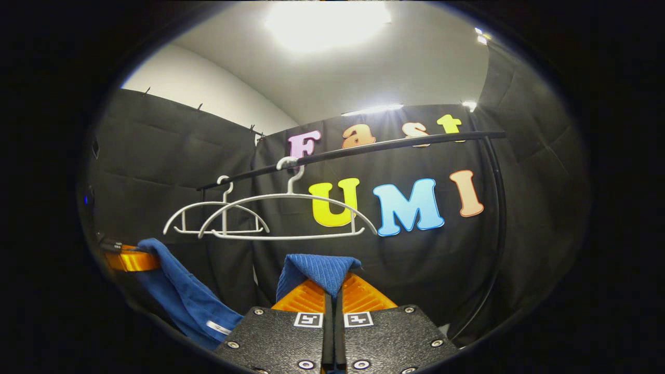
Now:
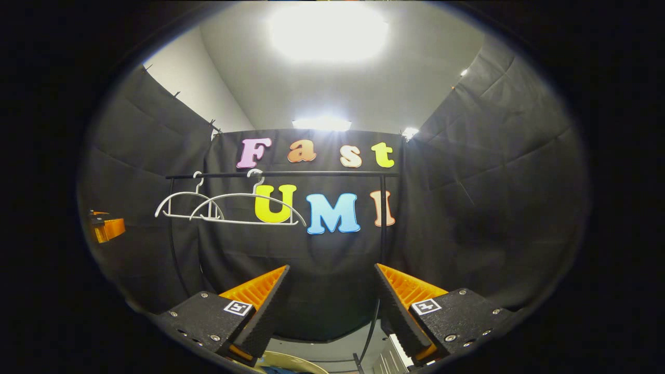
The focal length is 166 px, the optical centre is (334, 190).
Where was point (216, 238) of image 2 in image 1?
[271, 247]
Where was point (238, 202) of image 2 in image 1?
[291, 206]
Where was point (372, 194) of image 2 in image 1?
[452, 176]
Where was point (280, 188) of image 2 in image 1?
[340, 183]
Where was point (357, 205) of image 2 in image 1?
[437, 192]
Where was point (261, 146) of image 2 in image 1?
[309, 141]
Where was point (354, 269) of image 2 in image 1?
[436, 275]
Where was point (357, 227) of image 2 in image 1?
[441, 221]
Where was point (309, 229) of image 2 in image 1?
[381, 230]
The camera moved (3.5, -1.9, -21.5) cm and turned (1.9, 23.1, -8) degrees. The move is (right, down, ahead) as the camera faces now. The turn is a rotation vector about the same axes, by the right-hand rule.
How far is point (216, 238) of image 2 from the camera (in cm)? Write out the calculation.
Match in image 1: (271, 247)
Lens distortion: too large to triangulate
Estimated depth ≈ 90.6 cm
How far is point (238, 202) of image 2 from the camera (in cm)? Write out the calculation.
Match in image 1: (291, 206)
Lens distortion: too large to triangulate
Estimated depth ≈ 103.6 cm
